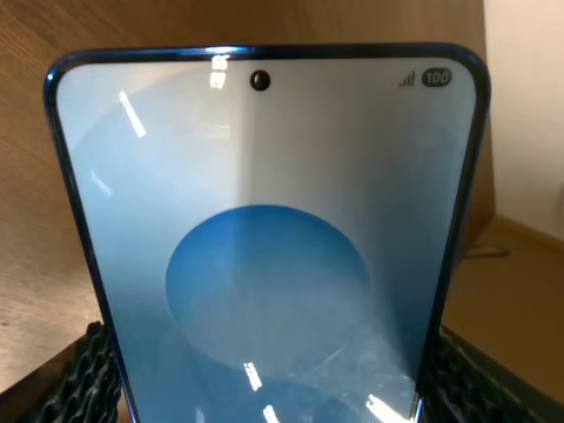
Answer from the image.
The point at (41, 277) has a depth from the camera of 28 cm.
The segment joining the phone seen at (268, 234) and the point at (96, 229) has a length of 3 cm.
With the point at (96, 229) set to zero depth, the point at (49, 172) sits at 18 cm.
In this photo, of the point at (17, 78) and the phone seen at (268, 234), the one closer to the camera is the phone seen at (268, 234).
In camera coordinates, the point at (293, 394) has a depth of 9 cm.
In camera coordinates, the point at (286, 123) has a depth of 7 cm.
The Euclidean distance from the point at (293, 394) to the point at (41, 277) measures 26 cm.
